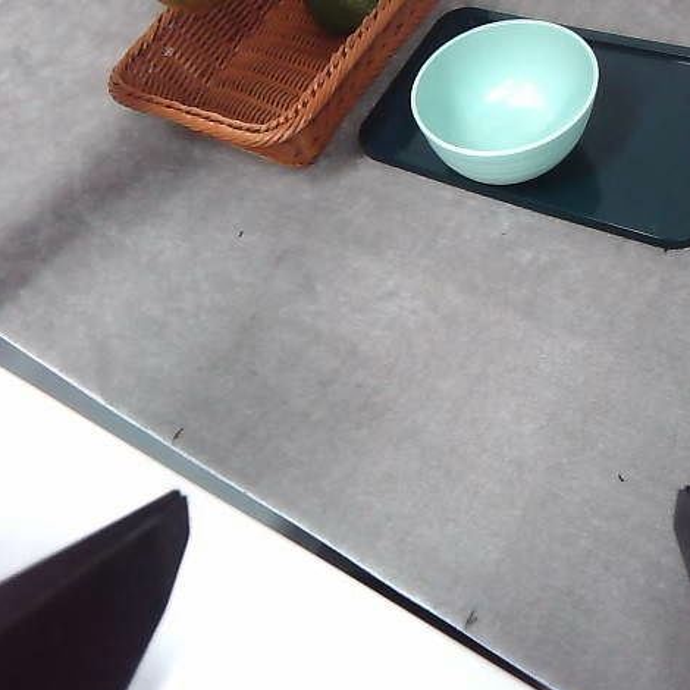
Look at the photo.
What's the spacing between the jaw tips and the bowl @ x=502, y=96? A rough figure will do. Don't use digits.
Forty-one centimetres
